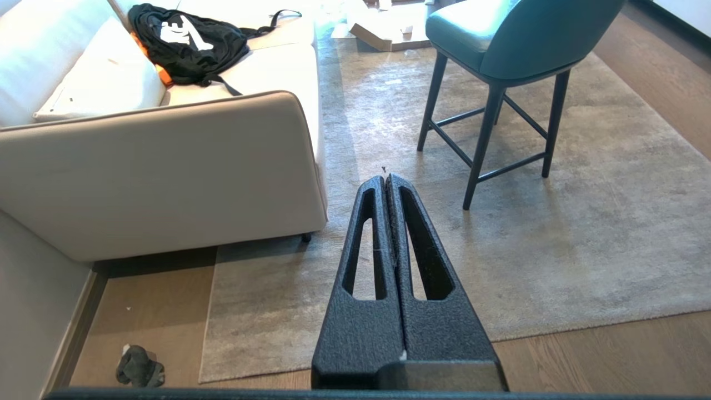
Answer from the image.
Q: What's the camera's distance to pixel (298, 75), in m? Digits only.
A: 1.29
Q: Where in the image can you see any cloth?
A: (138, 366)
Q: the depth at pixel (500, 240), in m? Digits only.
A: 1.27
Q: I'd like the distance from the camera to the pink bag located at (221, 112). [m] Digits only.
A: Not in view
